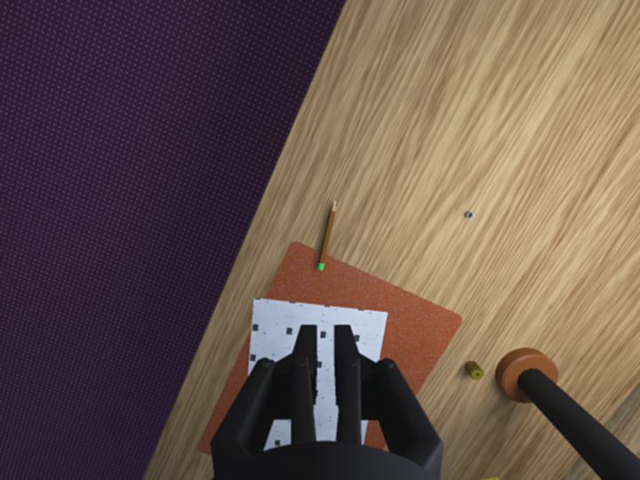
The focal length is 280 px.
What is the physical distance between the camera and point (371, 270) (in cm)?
43.3

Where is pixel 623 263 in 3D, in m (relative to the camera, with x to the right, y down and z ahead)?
(0.462, 0.036, 0.433)

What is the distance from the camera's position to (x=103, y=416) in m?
1.249

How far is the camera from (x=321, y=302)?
1.451 feet

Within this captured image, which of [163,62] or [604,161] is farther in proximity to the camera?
[163,62]

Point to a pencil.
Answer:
[326, 237]

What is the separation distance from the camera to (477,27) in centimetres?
36.5

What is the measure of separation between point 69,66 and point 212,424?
1.211 metres

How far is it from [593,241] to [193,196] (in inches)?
42.89

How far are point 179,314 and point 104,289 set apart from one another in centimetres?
30.3

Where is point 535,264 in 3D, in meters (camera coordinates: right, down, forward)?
(0.328, 0.037, 0.432)

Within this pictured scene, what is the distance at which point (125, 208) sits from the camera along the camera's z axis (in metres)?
1.058

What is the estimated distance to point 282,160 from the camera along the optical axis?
1.305 feet

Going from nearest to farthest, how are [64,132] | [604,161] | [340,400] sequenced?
[340,400]
[604,161]
[64,132]

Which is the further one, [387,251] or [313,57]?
[313,57]

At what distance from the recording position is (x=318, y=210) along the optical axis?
41.3 cm

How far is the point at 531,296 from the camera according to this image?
44.3cm

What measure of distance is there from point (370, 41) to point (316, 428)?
0.598m

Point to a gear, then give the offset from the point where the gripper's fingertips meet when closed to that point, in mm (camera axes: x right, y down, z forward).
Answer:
(474, 370), offset (239, 148, 292)
